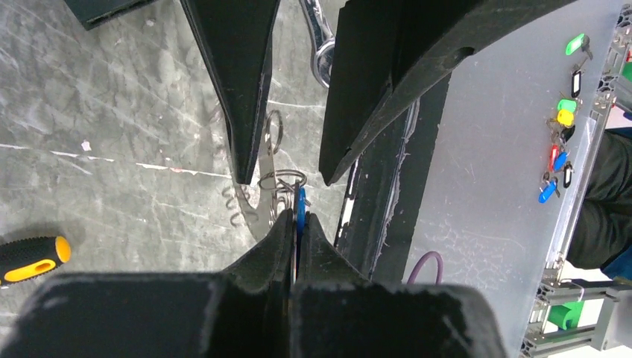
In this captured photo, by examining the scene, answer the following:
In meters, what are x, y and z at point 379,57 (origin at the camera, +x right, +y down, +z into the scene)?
(0.020, -0.039, 0.102)

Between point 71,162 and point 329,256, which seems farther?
point 71,162

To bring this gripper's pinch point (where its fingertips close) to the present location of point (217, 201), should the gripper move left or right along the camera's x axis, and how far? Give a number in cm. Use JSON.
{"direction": "left", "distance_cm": 8.8}

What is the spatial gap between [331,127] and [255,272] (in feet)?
0.254

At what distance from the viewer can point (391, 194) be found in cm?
40.7

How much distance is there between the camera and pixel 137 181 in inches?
10.89

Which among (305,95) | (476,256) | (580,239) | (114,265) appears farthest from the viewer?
(580,239)

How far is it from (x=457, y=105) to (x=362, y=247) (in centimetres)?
22.9

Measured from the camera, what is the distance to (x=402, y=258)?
1.435 ft

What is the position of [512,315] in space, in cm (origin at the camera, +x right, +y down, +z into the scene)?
(37.9, 25.9, 61.2)

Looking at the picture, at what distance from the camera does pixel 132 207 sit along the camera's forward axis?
0.278 meters

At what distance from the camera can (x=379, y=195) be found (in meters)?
0.401

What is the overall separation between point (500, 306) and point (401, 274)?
0.281m

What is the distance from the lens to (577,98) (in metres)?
0.567

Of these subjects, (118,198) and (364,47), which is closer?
(364,47)

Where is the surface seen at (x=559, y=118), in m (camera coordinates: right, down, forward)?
(0.424, -0.108, 0.552)

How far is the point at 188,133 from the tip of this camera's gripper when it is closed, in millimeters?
186

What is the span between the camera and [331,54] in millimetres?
329

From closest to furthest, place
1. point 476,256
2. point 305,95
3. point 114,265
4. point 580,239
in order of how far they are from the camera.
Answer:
1. point 114,265
2. point 305,95
3. point 476,256
4. point 580,239

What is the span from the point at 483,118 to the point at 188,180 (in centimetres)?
40.5

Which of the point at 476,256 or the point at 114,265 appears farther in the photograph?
the point at 476,256

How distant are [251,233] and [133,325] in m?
0.310

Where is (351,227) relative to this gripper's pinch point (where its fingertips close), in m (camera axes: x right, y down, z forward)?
(0.050, 0.039, 0.243)

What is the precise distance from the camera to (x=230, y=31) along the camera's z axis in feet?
0.233

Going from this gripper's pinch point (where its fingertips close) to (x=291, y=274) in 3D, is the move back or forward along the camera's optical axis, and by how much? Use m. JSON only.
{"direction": "back", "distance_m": 0.064}

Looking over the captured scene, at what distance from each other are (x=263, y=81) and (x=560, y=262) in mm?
802

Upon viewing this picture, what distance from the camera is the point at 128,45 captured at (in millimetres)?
255
